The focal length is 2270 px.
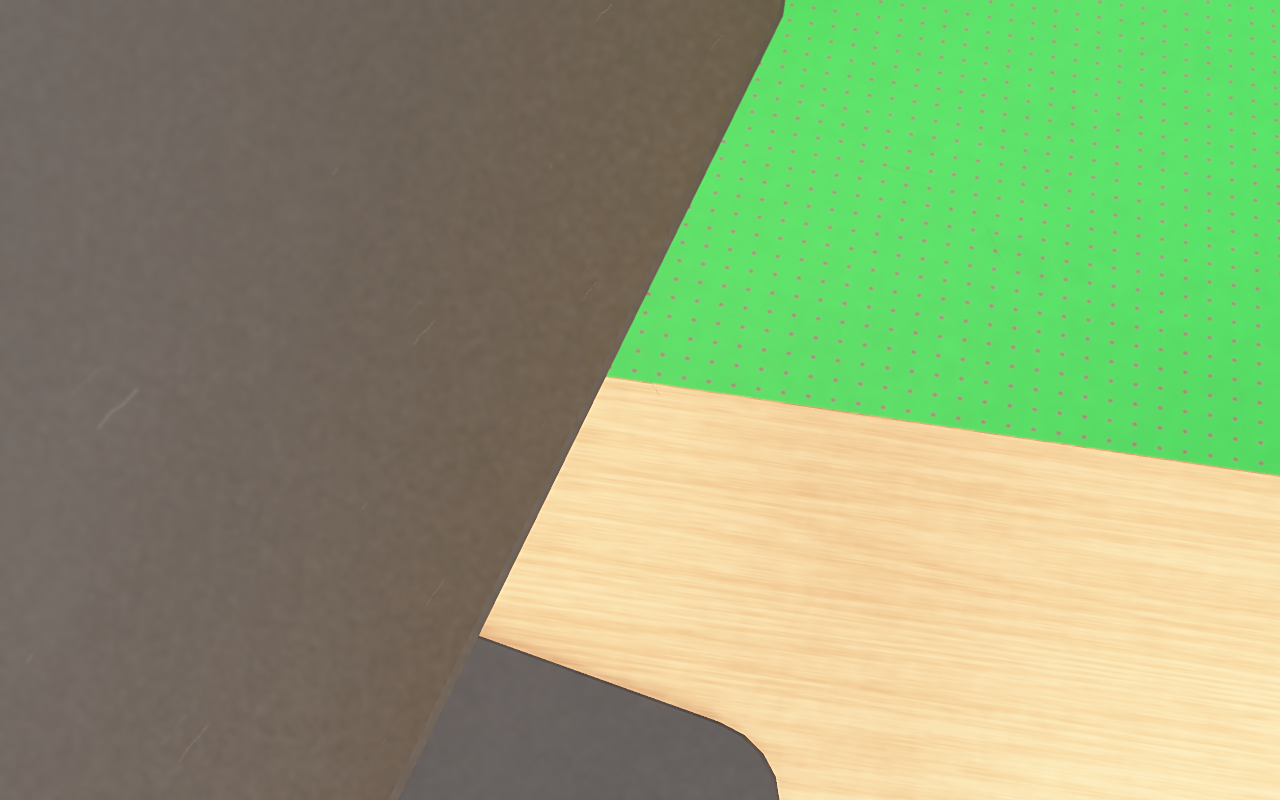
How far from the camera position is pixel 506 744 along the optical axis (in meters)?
0.643

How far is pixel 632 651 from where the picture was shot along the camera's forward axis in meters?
0.675

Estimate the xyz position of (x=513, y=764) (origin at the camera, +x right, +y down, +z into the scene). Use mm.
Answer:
(-36, 103, 639)

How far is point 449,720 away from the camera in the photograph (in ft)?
2.122

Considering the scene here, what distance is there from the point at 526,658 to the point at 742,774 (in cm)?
7.2

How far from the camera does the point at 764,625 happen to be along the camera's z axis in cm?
68.3

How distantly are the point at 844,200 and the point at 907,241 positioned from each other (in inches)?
2.39

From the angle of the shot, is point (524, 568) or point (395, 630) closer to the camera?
point (395, 630)

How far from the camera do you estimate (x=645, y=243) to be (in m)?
0.611

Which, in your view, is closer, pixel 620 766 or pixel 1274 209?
pixel 620 766

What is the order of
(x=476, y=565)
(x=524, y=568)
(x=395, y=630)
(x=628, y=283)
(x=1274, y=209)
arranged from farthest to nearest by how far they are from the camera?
(x=1274, y=209) > (x=524, y=568) > (x=628, y=283) > (x=476, y=565) > (x=395, y=630)

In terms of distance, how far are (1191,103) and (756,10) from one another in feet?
4.101

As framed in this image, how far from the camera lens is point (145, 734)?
13.96 inches

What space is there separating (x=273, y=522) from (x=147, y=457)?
0.213 feet

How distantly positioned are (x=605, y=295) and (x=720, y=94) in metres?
0.093

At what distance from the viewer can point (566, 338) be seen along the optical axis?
21.83 inches

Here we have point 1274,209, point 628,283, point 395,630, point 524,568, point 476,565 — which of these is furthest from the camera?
point 1274,209

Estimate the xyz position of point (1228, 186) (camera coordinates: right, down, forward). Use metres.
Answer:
(0.462, -0.168, 1.779)

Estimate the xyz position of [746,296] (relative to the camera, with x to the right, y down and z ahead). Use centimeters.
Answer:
(7.9, -7.7, 168.9)

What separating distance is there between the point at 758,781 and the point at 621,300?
0.144 m

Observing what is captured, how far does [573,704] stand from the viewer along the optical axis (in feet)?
2.138

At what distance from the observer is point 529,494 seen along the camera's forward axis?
1.875ft

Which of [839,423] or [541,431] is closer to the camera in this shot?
[541,431]
